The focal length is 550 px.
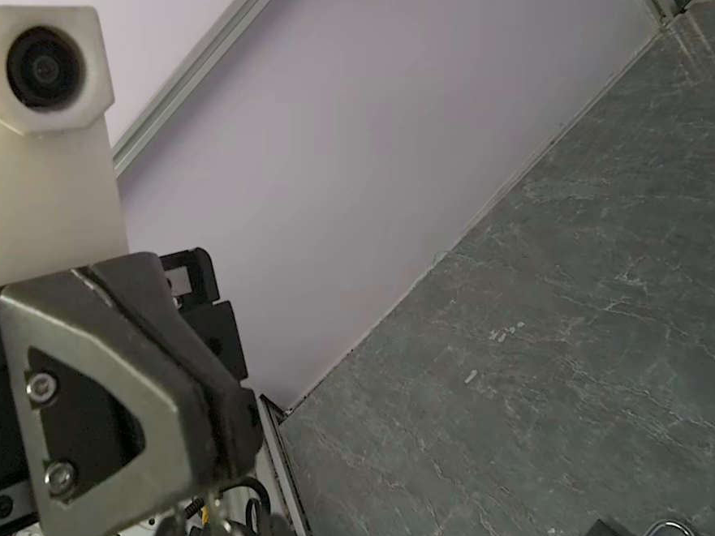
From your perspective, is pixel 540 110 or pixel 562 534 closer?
pixel 562 534

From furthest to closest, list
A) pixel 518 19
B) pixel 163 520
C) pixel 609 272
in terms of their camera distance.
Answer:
pixel 518 19, pixel 609 272, pixel 163 520

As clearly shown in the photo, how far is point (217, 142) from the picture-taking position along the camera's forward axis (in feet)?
2.112

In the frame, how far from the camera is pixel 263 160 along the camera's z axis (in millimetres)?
671

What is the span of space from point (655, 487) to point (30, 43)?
1.567 ft

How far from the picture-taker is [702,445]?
0.457m

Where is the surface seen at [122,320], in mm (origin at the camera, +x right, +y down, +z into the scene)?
(-52, 11, 114)

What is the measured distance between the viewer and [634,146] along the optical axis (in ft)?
2.197

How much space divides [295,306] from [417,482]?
26.3 cm

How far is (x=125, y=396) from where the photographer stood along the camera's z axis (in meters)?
0.099

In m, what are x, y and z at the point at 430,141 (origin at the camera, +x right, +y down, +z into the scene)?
(0.084, -0.154, 0.740)

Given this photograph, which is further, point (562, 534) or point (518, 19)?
point (518, 19)

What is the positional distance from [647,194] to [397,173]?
0.845 ft

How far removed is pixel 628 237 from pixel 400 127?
0.269 metres

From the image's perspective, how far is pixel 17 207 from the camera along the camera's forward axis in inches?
5.36

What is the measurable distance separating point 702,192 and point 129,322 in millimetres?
588

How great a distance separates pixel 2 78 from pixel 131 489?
0.338ft

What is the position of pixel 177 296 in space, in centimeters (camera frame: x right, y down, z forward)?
(-6.3, 0.9, 18.2)

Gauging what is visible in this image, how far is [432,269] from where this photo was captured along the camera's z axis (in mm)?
763

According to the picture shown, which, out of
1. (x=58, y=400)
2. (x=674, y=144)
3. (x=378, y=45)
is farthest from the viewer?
(x=378, y=45)

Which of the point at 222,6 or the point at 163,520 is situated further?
the point at 222,6

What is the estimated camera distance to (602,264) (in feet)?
1.969

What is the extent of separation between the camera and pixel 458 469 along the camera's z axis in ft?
1.821
